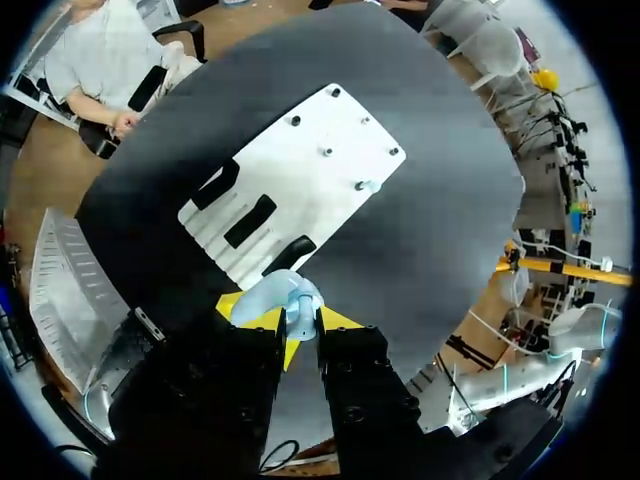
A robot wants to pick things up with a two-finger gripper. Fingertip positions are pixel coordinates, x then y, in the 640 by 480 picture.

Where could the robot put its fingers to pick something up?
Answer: [[209, 174], [230, 200]]

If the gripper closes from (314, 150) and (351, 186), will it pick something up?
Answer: No

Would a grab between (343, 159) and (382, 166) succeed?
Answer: No

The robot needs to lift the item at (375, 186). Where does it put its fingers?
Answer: [[361, 199], [368, 176]]

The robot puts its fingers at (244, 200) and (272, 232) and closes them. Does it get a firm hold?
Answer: Yes

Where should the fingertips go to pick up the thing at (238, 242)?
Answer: [[239, 209], [263, 235]]

